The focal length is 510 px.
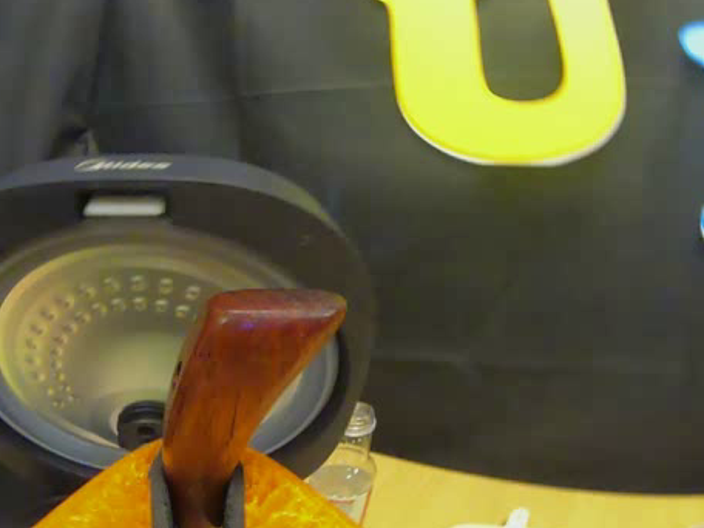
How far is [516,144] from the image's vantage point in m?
0.634

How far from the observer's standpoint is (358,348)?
21.9cm

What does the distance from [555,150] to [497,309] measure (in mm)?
252

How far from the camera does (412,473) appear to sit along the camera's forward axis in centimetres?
75.6

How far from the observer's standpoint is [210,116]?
0.757m

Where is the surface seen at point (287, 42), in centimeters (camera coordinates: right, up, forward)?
(-8.2, 39.5, 71.2)

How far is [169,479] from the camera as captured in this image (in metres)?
0.104

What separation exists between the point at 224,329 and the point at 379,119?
2.117ft

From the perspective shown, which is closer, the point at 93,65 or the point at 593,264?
the point at 593,264

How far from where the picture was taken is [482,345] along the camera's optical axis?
2.260 ft

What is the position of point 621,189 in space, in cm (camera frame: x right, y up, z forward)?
(37.1, 10.1, 58.9)

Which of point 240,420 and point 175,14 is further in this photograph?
point 175,14

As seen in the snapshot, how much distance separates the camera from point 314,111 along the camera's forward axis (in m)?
0.709

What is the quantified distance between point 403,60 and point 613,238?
0.402 meters

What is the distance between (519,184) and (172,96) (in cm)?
58.5

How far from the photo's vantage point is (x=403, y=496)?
684 millimetres

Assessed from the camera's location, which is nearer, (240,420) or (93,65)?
(240,420)
